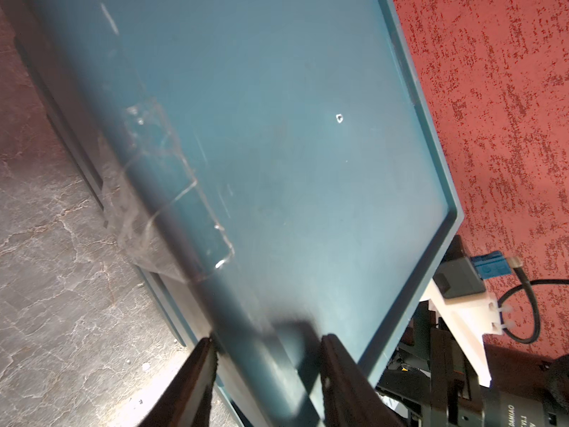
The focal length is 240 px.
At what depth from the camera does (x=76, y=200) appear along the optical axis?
0.221 metres

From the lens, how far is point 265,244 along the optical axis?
0.089 meters

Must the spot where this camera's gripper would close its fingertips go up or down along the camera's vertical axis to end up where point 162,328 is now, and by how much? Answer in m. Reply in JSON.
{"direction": "down", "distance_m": 0.068}

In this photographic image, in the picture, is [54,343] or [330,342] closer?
[330,342]

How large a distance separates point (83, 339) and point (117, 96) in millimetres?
258

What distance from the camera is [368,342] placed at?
122 millimetres

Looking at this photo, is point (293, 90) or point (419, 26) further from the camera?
point (419, 26)

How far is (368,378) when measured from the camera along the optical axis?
4.41 inches

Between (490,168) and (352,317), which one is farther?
(490,168)

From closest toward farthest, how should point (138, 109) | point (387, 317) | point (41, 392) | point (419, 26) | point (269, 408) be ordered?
point (138, 109)
point (269, 408)
point (387, 317)
point (41, 392)
point (419, 26)

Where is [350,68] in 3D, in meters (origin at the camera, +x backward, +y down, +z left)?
(-0.138, -0.077, -0.037)

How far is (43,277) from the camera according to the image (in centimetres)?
20.2

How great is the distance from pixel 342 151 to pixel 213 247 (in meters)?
0.084

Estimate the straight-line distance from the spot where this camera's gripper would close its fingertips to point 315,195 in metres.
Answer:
0.063

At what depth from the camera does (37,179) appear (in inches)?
8.07

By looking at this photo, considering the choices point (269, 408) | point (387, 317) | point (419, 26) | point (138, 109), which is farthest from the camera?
point (419, 26)

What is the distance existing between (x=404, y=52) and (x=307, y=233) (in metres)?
0.153

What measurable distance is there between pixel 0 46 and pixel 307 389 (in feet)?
1.160

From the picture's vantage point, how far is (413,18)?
553mm

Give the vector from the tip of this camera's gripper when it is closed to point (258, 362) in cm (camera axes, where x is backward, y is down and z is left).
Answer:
(1.8, -0.4, 0.2)

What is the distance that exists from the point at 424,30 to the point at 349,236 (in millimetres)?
640

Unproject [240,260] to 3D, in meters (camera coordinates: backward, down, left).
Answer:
(-0.082, 0.015, 0.015)

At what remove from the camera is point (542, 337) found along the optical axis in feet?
2.011

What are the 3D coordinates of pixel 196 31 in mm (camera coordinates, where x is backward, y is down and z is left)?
(-78, -58, 30)

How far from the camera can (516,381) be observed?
203 mm

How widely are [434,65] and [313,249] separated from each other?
64.5cm

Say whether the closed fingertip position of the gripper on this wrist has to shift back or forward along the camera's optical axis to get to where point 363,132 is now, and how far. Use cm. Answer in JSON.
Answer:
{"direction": "forward", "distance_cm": 4.4}
